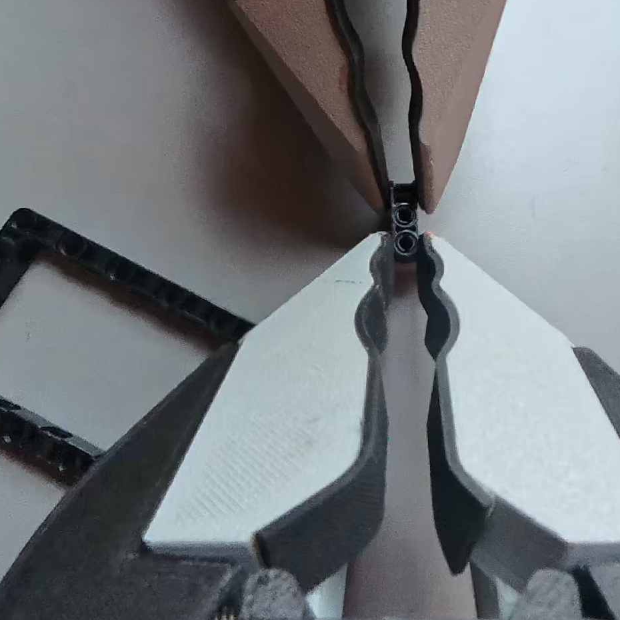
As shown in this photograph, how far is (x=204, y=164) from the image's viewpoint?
0.173 m

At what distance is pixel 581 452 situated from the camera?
70mm

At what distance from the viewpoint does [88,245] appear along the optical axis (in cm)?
16.4

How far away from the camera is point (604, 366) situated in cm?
8.4

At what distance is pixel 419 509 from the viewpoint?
0.143 meters
